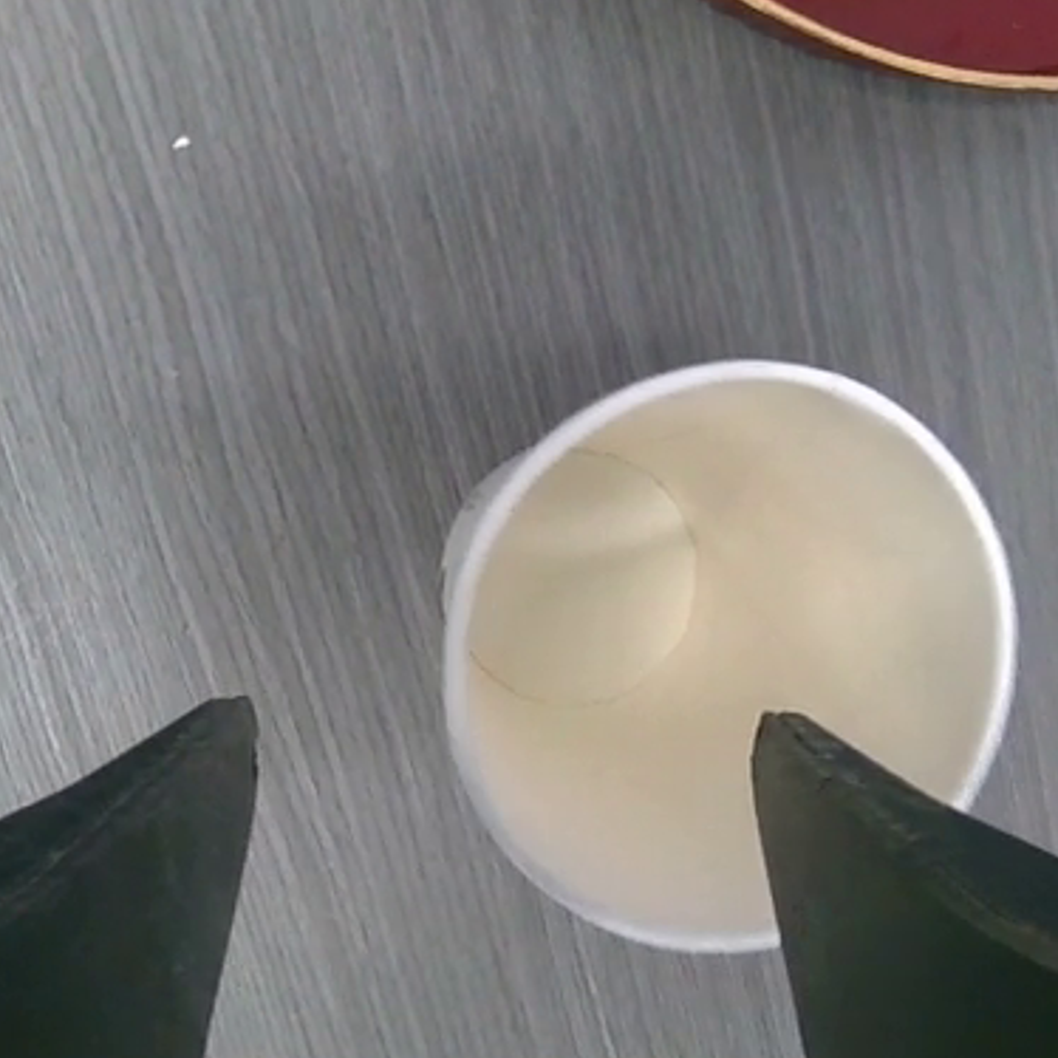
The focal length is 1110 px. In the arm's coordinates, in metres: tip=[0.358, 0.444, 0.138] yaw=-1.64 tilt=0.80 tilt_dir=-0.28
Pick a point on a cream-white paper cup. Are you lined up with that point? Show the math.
Cream-white paper cup: at (731, 544)
Spot straight below the gripper: (491, 726)
Offset right in the picture ≈ 0.069 m
Offset up in the picture ≈ 0.021 m
Picture right, in the arm's axes = (cos(yaw), sin(yaw)) = (cos(-1.64), sin(-1.64)) = (-0.069, -0.998)
Picture up, in the arm's axes = (-sin(yaw), cos(yaw)) = (0.998, -0.069)
Move = offset right × picture right + offset up × picture up = 0.069 × (-0.069, -0.998) + 0.021 × (0.998, -0.069) = (0.016, -0.070) m
New position = tip + move = (0.358, 0.444) + (0.016, -0.070) = (0.374, 0.374) m
Length of the move = √(0.016² + (-0.070)²) = 0.072 m
Lined up (within 0.02 m)? 0.072 ≥ 0.02, so no
